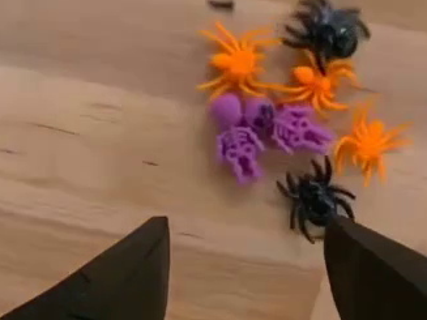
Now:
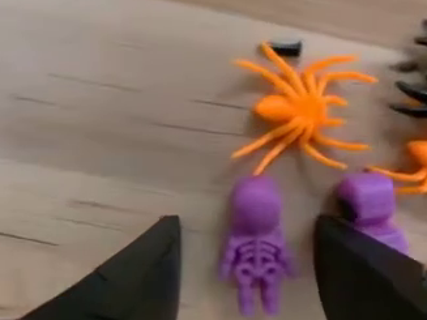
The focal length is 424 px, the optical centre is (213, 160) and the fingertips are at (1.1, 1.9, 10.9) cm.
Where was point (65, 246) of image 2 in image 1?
[87, 136]
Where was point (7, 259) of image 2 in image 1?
[48, 145]
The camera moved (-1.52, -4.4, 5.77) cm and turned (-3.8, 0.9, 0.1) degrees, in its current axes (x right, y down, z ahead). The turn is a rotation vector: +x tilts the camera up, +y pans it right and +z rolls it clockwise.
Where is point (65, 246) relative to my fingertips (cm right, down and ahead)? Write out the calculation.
Same point in image 1: (87, 136)
Lens distortion: small
With the camera's turn undone = (87, 136) rotated by (3.8, -0.9, -0.1) degrees = (79, 108)
Shift in y = 108 - 246 = -138 px
Pixels from centre = 108 - 160 = -52 px
Depth = (focal length * move down - pixels from centre * move ahead) / shift = (424 * (-4.4) - (-52) * 5.77) / (-138) = (-1865.6 - (-300.04)) / (-138) = -1565.56 / (-138) = 11.3 cm
Right of the camera = (x - centre x) * depth / focal length = (65 - 213) * 11.3 / 424 = -3.9 cm
Down from the camera = (y - centre y) * depth / focal length = (246 - 160) * 11.3 / 424 = 2.3 cm
From the fingertips = (right, down, depth) - fingertips = (-3.9, 2.3, 11.3) - (1.1, 1.9, 10.9) = (-5.0, 0.4, 0.4) cm
Is that point where the fingertips would close? no
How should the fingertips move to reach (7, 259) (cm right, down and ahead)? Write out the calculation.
Same point in image 1: (48, 145)
Lens distortion: small
With the camera's turn undone = (48, 145) rotated by (3.8, -0.9, -0.1) degrees = (39, 117)
Shift in y = 117 - 259 = -142 px
Pixels from centre = 117 - 160 = -43 px
Depth = (focal length * move down - pixels from centre * move ahead) / shift = (424 * (-4.4) - (-43) * 5.77) / (-142) = (-1865.6 - (-248.11)) / (-142) = -1617.49 / (-142) = 11.4 cm
Right of the camera = (x - centre x) * depth / focal length = (7 - 213) * 11.4 / 424 = -5.5 cm
Down from the camera = (y - centre y) * depth / focal length = (259 - 160) * 11.4 / 424 = 2.7 cm
From the fingertips = (right, down, depth) - fingertips = (-5.5, 2.7, 11.4) - (1.1, 1.9, 10.9) = (-6.6, 0.8, 0.5) cm
Is that point where the fingertips would close? no
